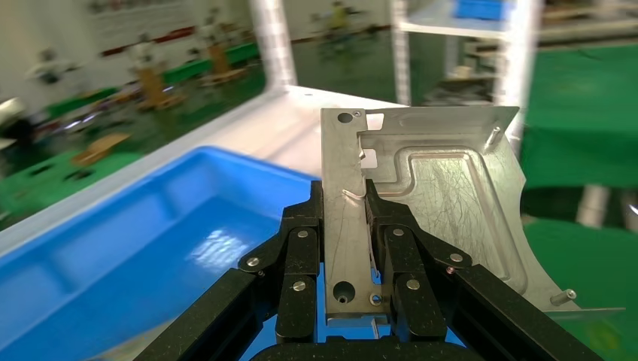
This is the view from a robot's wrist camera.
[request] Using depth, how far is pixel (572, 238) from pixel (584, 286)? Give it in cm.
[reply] 14.1cm.
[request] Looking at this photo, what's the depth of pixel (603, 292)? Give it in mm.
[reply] 621mm.
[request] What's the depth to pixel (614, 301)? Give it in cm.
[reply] 60.7cm.
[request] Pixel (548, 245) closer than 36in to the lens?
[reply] Yes.
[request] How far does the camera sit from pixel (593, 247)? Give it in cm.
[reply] 71.7cm.
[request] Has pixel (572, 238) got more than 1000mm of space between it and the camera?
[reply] No.
